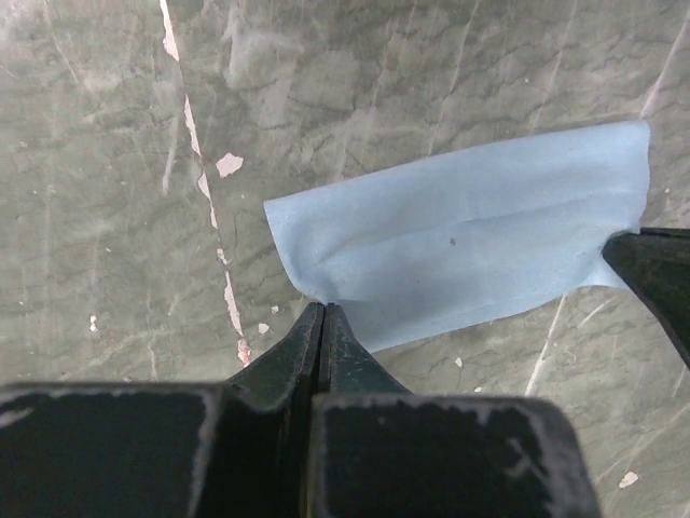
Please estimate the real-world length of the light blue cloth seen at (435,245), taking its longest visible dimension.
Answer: 13.7 centimetres
